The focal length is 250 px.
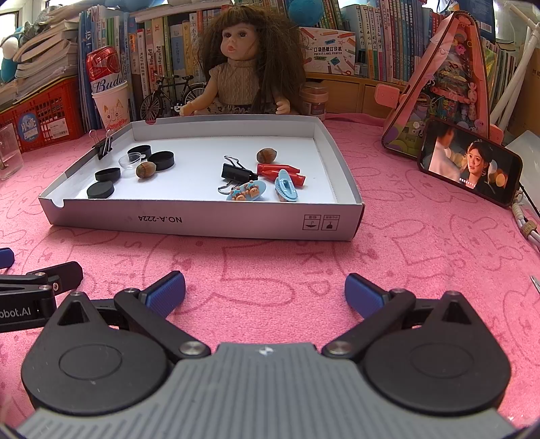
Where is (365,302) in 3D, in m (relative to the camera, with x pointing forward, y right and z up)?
(0.110, 0.047, -0.042)

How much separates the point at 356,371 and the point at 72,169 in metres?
0.321

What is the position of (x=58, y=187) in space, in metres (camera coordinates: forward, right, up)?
(0.203, -0.227, 0.030)

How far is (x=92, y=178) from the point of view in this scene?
0.259m

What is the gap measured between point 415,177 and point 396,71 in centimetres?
34.1

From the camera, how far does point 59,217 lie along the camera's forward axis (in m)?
0.185

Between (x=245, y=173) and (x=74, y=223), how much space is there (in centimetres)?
18.0

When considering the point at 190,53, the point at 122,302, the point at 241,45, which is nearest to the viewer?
the point at 122,302

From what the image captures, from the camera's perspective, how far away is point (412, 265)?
0.171 m

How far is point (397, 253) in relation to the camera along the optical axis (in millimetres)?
181

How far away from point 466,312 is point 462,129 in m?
0.315

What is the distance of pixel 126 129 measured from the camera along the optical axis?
0.339 metres

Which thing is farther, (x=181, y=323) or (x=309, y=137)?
(x=309, y=137)

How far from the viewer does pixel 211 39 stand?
345 mm

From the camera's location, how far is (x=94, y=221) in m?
0.185

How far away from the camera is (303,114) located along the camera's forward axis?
40.2 cm

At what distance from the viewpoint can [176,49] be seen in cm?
42.5

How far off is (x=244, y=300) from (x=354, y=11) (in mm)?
556

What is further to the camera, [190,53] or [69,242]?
[190,53]

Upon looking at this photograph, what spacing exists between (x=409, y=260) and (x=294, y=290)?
0.318 feet

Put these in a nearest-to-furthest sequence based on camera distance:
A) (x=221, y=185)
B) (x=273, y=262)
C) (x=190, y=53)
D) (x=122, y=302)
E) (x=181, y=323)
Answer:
(x=122, y=302) < (x=181, y=323) < (x=273, y=262) < (x=221, y=185) < (x=190, y=53)

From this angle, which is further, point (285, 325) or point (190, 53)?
point (190, 53)

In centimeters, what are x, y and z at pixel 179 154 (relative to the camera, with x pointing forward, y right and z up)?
(31.4, -11.7, 8.1)
